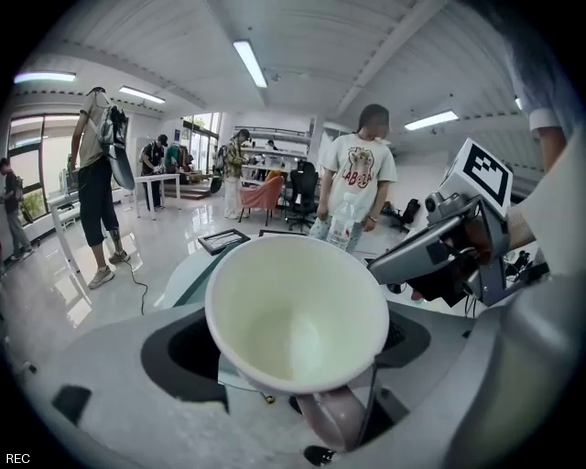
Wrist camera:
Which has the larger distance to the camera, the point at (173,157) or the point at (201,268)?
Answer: That would be the point at (173,157).
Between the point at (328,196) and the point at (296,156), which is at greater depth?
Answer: The point at (296,156) is deeper.
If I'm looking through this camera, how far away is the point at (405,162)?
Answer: I'd say 3.69 m.
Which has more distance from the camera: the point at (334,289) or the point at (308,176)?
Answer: The point at (308,176) lies farther out.
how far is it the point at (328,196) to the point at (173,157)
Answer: Estimated: 5.37 m.
